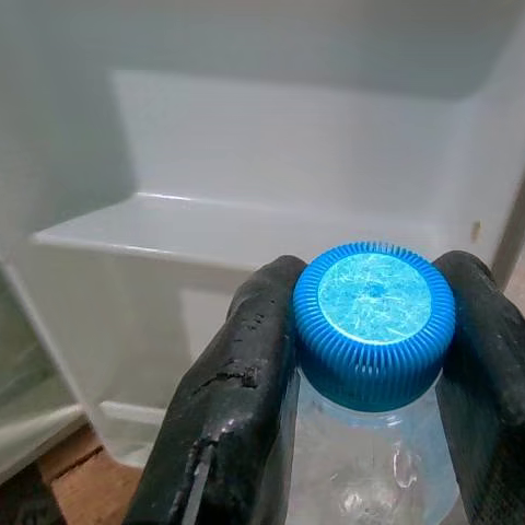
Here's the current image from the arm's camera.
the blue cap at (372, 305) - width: 3 centimetres
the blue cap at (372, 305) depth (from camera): 8 centimetres
